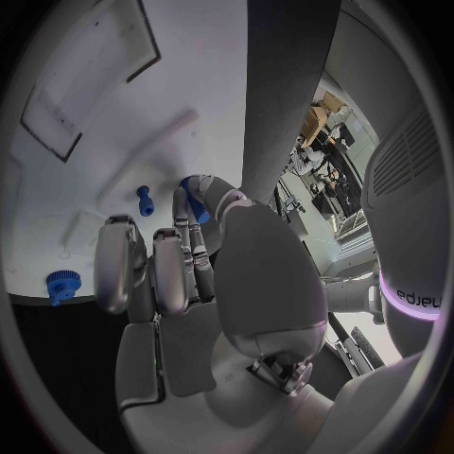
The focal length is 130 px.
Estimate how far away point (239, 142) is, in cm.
14.5
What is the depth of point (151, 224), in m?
0.15
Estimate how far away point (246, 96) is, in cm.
10.2
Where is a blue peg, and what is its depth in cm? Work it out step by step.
Pixel: (144, 200)
Opposite edges: (142, 185), (148, 216)
Size in the image = √((148 - 142)² + (216 - 185)²) = 32 px
Actual size ≈ 2.4 cm
Depth = focal length · actual size / size in the image = 130 · 2.4 / 32 = 9.8 cm
